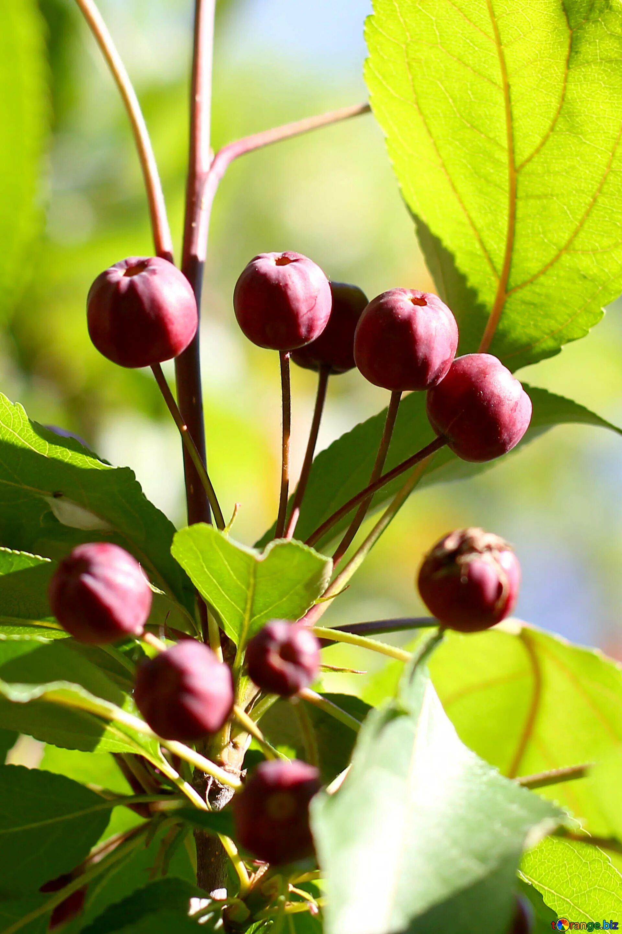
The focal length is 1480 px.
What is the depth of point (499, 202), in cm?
22.0
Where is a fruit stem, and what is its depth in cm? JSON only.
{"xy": [284, 445], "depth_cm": 20.2}
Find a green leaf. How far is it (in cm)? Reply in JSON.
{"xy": [404, 442], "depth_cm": 22.6}
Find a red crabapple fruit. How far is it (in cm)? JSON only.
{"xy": [470, 580], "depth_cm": 18.0}
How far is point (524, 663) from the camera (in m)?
0.270
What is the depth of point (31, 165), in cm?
29.4
